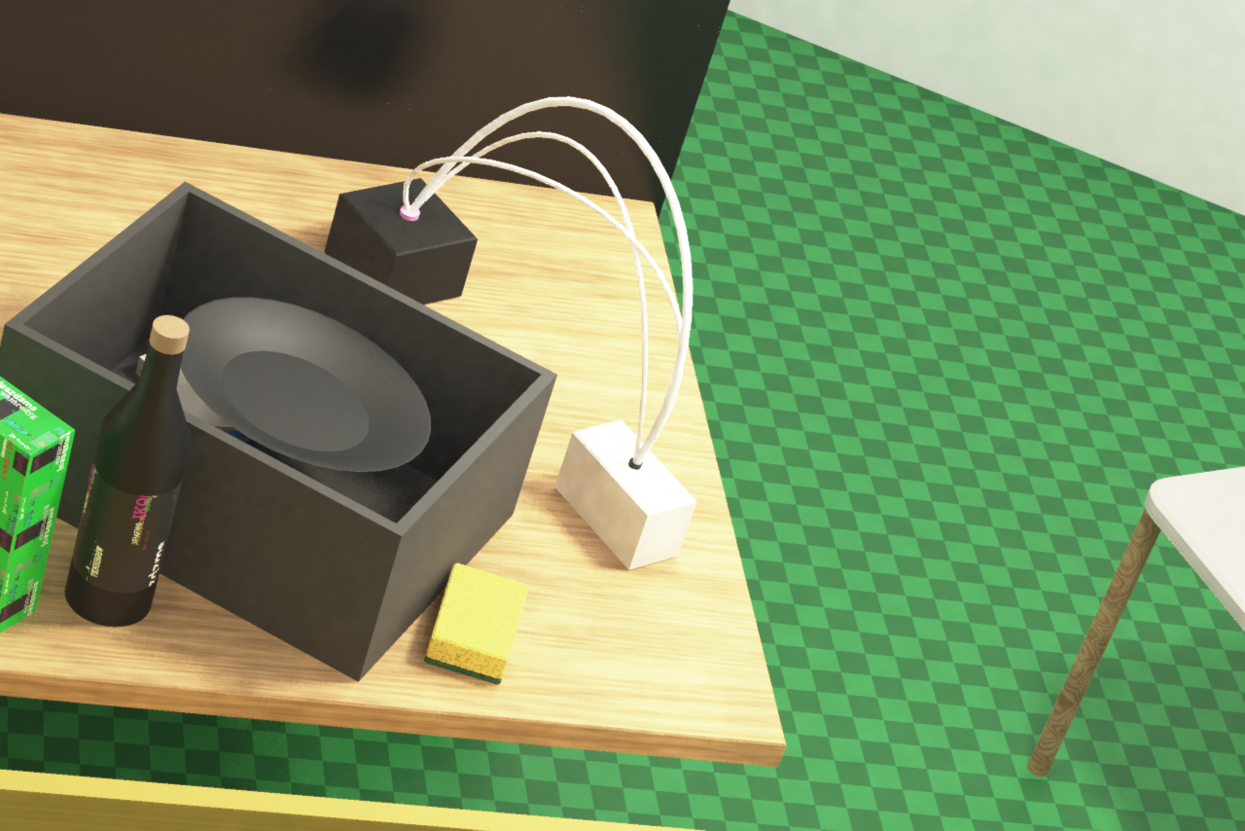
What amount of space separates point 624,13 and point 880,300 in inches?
62.95

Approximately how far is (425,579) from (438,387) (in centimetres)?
22.1

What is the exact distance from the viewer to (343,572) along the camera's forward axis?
3020 mm

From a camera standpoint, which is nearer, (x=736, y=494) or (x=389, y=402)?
(x=389, y=402)

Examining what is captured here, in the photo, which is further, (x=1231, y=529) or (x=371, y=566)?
(x=1231, y=529)

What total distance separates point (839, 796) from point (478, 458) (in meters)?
1.339

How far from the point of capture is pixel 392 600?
119.96 inches

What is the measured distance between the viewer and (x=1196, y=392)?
17.005 feet

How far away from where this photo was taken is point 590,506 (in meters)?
3.313

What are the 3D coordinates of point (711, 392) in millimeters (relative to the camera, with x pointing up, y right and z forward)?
(31, 122, 4869)

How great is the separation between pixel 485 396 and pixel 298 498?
0.964ft

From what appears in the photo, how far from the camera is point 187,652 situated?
3046mm

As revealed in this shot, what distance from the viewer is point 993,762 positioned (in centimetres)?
441.8

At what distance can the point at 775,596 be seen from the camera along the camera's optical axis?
4.561 m

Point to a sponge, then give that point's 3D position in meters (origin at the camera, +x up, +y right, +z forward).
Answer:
(477, 624), at (-0.184, -0.128, 3.123)

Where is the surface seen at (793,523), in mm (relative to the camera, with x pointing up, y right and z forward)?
(-144, 226, 4688)

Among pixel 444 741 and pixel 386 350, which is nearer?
pixel 386 350

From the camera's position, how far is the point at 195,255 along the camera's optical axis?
3310 mm
